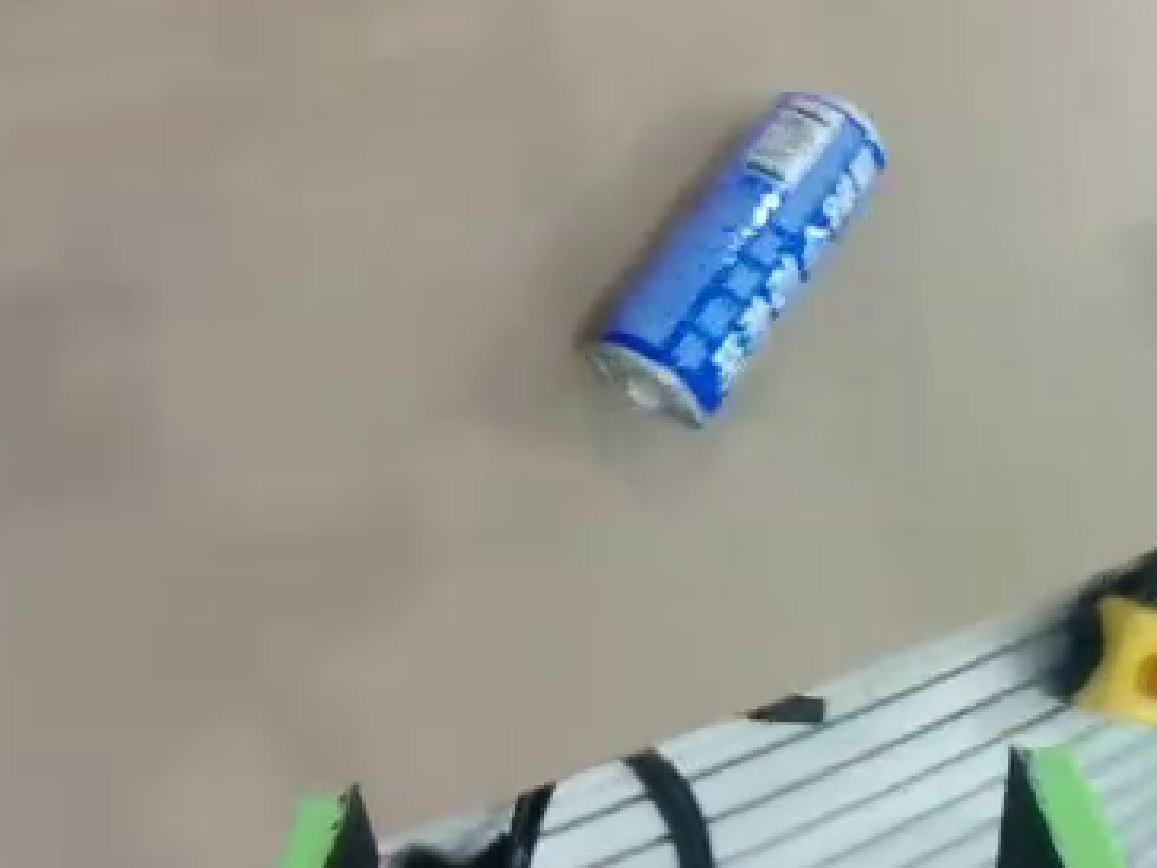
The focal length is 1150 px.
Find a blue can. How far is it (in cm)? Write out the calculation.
Location: (742, 252)
Edge pixels: (688, 215), (798, 291)
Apparent size = √((798 - 688)² + (291 - 215)²) = 134 px
Actual size ≈ 4.9 cm
Distance from the camera = focal length · actual size / apparent size = 1150 · 4.9 / 134 = 42.1 cm
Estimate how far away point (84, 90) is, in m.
0.349
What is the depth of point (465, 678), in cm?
43.2
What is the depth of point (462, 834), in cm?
57.1
